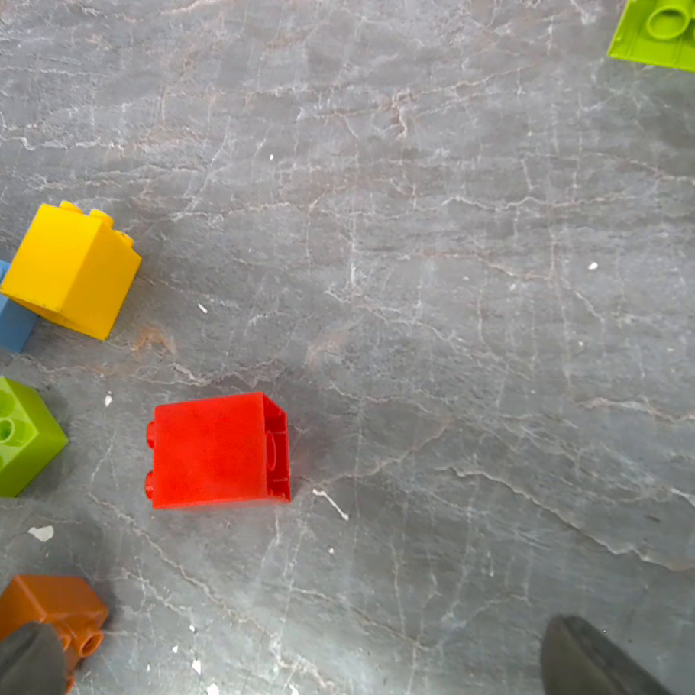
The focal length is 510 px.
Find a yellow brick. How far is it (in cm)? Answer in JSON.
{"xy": [74, 267], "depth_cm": 19.8}
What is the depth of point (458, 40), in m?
0.226
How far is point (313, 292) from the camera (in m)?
0.207
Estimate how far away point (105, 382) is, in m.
0.217
